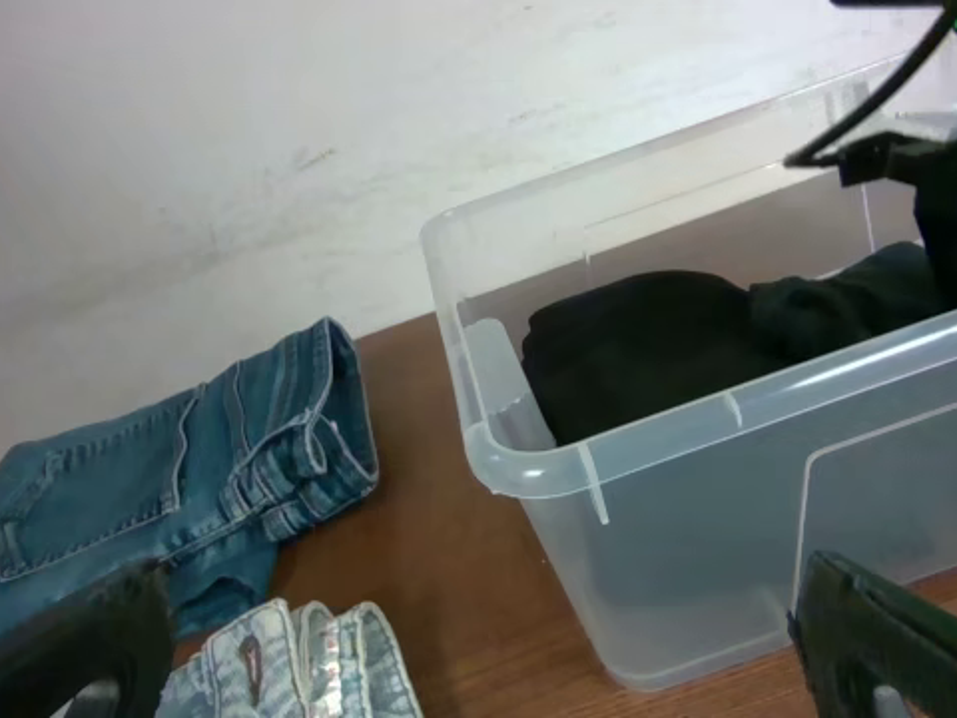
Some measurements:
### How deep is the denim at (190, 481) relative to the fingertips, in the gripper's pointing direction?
About 26.1 cm, forward only.

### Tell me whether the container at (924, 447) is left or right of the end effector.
Going by the photo, right.

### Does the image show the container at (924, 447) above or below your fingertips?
The container at (924, 447) appears above the fingertips in the image.

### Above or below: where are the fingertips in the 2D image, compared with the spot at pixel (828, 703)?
The fingertips appear above the spot at pixel (828, 703) in the 2D image.

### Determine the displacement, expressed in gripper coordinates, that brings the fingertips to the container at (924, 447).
Go 14.1 cm right, 4.4 cm down and 10.4 cm forward.

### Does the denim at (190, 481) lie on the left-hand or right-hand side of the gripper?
left

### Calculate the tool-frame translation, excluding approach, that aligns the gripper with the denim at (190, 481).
Aligning the claw with the denim at (190, 481) in gripper coordinates takes 19.0 cm left and 17.5 cm down.

